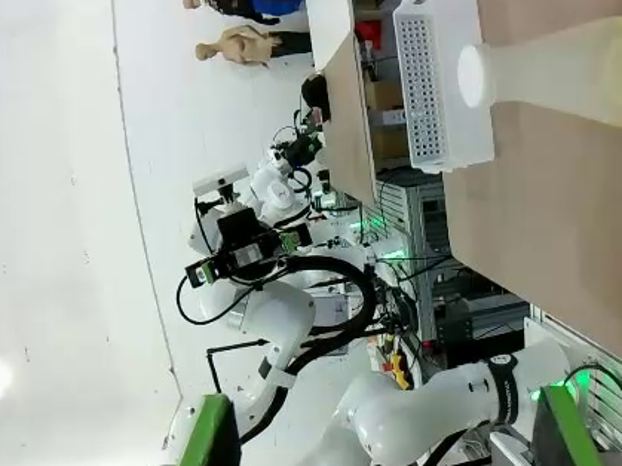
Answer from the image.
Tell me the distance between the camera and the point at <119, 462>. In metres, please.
3.65 metres.
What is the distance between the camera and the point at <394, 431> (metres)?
0.77 metres.
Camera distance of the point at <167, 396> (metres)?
4.66 metres.
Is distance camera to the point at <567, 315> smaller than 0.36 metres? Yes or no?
No.
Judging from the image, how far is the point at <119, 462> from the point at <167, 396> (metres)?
1.04 metres.
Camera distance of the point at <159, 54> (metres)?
4.30 metres.
